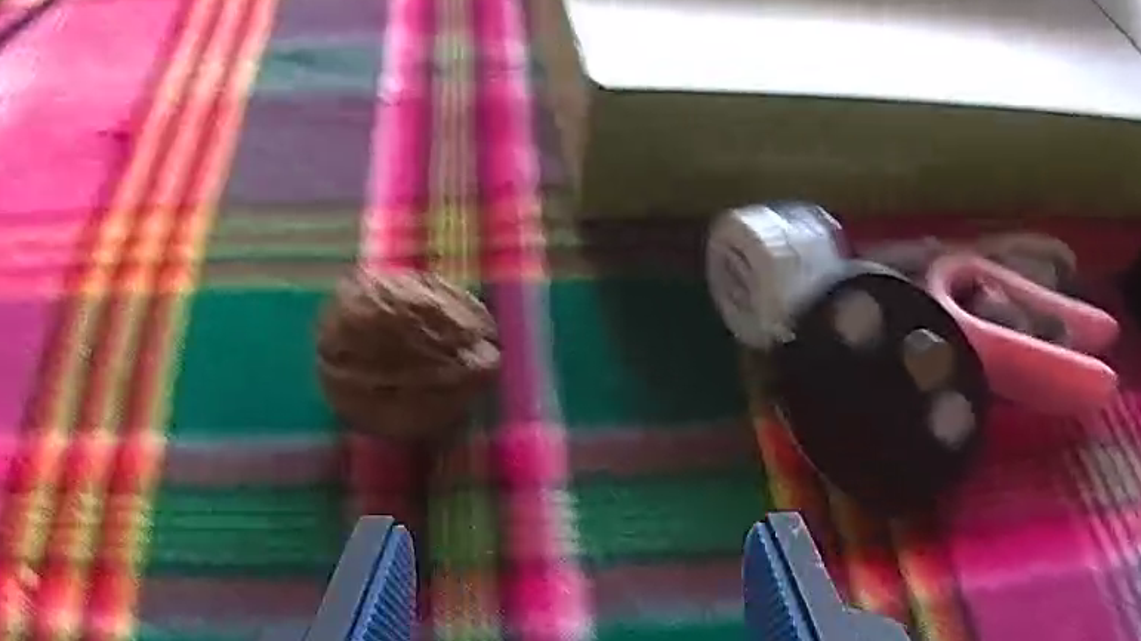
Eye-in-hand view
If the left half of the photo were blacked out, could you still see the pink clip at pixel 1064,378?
yes
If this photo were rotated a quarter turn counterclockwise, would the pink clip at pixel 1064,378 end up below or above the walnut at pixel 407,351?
above
